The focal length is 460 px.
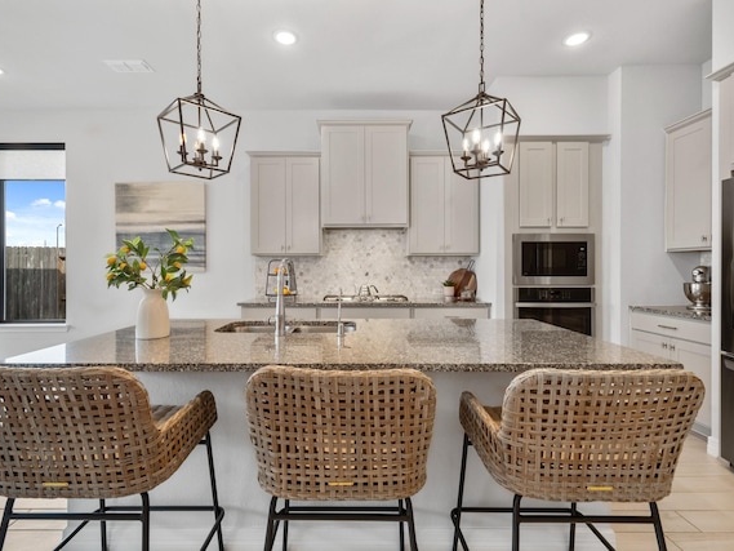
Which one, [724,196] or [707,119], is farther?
[707,119]

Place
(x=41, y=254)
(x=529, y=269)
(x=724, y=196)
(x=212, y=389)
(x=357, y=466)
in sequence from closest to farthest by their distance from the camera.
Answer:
(x=357, y=466) → (x=212, y=389) → (x=724, y=196) → (x=529, y=269) → (x=41, y=254)

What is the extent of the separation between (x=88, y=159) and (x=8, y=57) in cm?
125

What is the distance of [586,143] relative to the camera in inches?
161

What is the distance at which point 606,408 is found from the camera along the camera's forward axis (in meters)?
1.27

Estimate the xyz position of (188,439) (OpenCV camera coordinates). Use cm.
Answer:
(-60, 55, 153)

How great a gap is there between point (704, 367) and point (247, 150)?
4294 mm

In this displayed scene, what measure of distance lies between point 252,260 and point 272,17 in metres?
2.43

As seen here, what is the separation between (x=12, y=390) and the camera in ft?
4.05

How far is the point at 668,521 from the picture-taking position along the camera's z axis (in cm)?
223

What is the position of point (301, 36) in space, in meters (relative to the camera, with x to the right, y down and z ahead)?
(-0.48, -1.73, 3.29)

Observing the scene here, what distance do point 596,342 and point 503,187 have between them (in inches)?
94.0

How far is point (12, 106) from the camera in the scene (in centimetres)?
460

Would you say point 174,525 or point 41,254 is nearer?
point 174,525

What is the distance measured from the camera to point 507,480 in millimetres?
1367

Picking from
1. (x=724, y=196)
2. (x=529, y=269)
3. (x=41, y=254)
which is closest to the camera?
(x=724, y=196)

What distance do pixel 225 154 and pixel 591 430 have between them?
15.1 feet

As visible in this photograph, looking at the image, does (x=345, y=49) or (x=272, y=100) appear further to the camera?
(x=272, y=100)

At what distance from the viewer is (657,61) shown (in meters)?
3.78

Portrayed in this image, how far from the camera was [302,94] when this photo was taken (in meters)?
4.36

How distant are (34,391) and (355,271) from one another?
3.71 metres

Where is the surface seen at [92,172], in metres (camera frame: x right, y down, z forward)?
(-2.89, -1.08, 4.71)

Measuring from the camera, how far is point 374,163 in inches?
174
